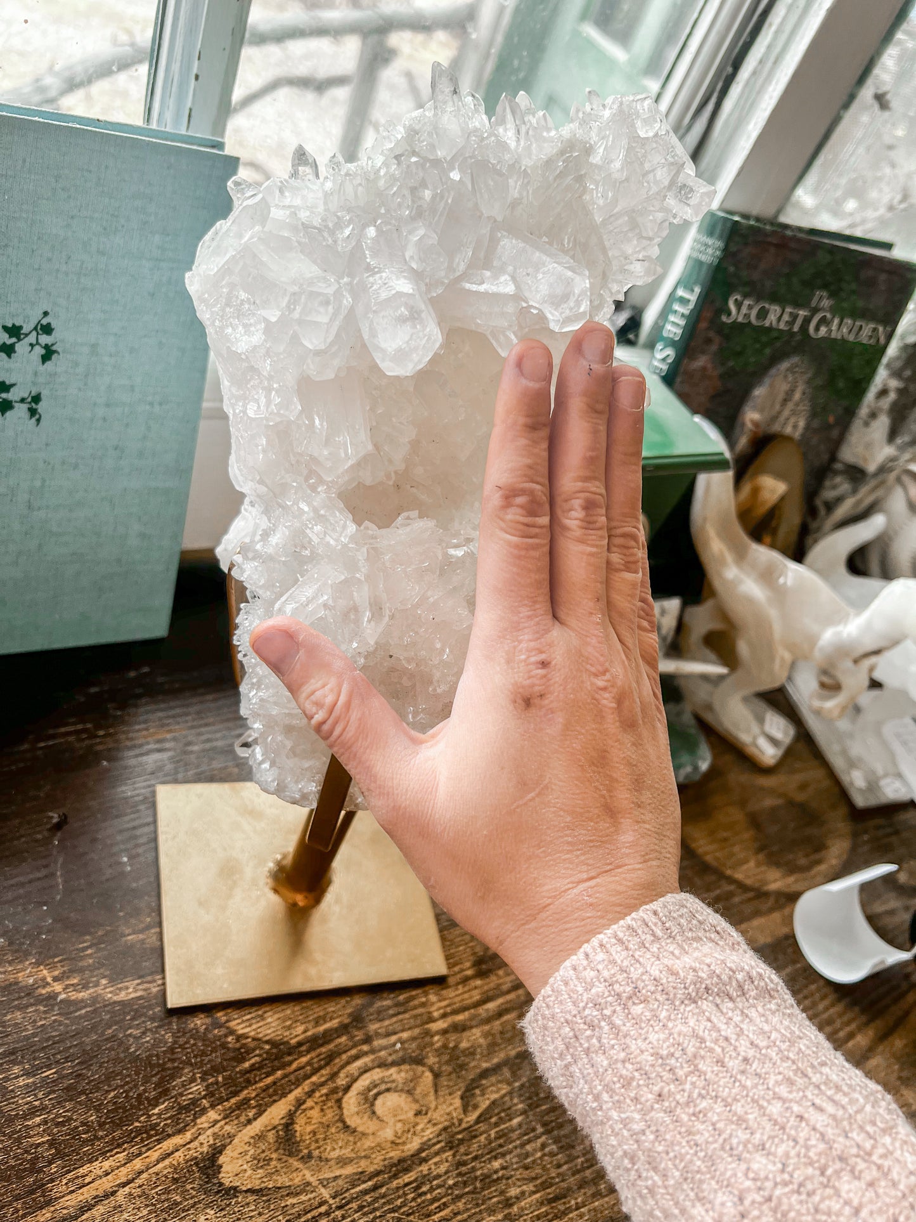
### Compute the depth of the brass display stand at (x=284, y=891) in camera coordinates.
442mm.

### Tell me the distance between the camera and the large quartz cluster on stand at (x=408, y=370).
306mm.

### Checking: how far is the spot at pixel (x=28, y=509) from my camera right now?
445mm.

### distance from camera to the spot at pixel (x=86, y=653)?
506mm.

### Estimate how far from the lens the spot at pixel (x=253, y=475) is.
341mm.

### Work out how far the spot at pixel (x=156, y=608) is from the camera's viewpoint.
507mm.

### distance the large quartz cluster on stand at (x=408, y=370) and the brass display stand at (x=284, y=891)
214mm.

